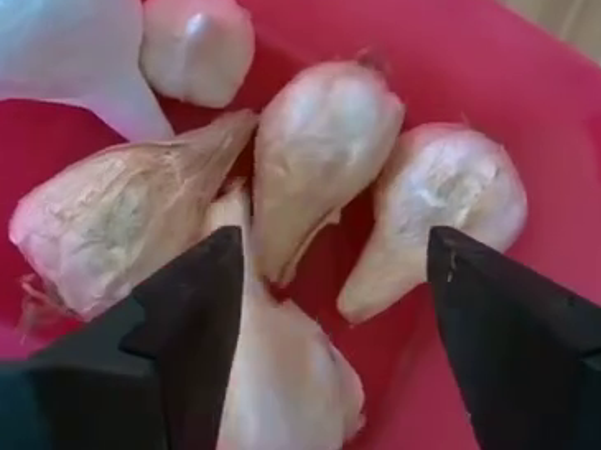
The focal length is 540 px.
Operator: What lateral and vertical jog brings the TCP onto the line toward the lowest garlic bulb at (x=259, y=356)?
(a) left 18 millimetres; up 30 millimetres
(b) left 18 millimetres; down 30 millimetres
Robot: (b) left 18 millimetres; down 30 millimetres
